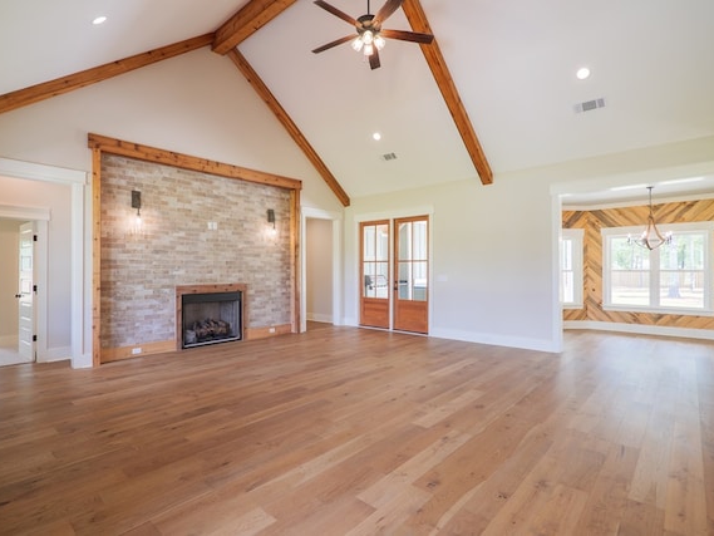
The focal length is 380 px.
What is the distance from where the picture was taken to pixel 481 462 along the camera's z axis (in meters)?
2.51

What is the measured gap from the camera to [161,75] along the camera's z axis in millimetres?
5552

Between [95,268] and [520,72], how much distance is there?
19.9 feet

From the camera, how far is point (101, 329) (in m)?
5.10

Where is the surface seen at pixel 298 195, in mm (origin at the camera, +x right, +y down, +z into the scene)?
(-1202, -1476, 7629)

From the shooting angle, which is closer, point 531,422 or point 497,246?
point 531,422

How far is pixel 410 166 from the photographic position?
713 cm

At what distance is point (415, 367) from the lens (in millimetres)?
4938

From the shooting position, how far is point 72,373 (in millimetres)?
4530

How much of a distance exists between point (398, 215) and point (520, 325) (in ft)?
10.3

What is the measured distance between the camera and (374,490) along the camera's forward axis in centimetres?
216

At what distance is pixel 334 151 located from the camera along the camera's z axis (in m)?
7.50

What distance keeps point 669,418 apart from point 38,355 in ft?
24.2

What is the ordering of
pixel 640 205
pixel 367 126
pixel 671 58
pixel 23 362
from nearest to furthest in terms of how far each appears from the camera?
1. pixel 671 58
2. pixel 23 362
3. pixel 367 126
4. pixel 640 205

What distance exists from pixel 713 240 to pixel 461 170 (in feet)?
16.6

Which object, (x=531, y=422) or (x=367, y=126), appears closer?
(x=531, y=422)

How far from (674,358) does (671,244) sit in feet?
10.8

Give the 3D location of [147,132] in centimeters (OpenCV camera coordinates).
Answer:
(-308, -199, 545)

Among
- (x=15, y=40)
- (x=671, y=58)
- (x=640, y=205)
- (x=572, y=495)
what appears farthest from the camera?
(x=640, y=205)

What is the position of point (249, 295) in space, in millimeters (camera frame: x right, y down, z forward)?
(-2002, 510, 6935)

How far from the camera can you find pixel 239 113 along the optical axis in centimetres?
660

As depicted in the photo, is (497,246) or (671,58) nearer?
(671,58)

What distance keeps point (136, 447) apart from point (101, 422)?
0.69 metres
